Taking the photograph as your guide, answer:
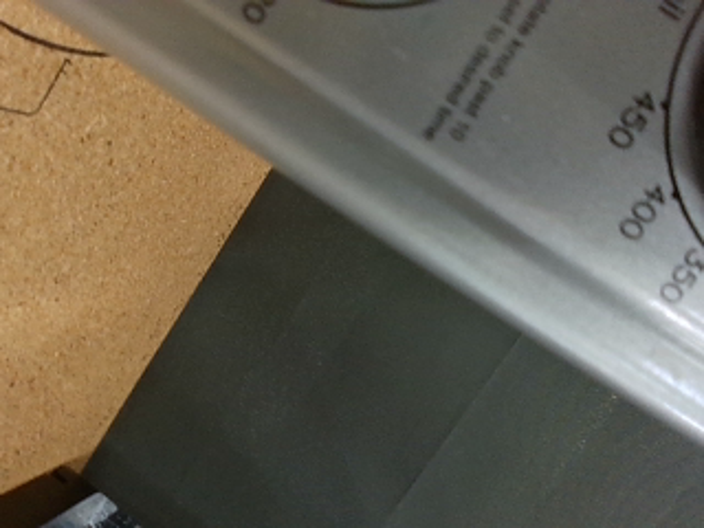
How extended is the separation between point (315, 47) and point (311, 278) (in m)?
0.367

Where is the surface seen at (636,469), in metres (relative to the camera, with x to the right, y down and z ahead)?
(0.162, 0.123, 0.399)

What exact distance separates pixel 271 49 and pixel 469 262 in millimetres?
32

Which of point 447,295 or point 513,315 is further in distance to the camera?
point 447,295

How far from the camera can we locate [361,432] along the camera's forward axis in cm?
43.7

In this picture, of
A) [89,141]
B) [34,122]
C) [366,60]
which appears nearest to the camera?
[366,60]

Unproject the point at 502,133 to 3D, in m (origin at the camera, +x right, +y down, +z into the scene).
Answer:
(0.015, -0.014, 0.073)

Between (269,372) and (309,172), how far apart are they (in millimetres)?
387

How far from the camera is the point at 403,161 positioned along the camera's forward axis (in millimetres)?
74

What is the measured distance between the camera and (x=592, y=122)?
0.235ft

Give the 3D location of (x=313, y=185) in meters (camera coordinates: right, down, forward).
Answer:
(-0.006, -0.009, 0.077)

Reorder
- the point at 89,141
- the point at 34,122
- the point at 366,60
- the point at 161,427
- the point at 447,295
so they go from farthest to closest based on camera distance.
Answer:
the point at 161,427
the point at 447,295
the point at 89,141
the point at 34,122
the point at 366,60

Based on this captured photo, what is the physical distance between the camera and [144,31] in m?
0.077

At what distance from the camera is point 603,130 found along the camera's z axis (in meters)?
0.072

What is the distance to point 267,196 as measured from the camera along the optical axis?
17.44 inches

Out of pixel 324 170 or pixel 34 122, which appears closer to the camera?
pixel 324 170

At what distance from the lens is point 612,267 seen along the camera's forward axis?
7.4 cm

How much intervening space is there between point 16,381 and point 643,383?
32.2 cm

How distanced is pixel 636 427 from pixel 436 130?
14.83 inches

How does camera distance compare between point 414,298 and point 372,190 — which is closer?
point 372,190

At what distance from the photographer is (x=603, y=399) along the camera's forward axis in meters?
0.402

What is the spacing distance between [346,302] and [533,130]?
0.365 metres

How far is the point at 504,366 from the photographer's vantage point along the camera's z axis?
1.355 ft
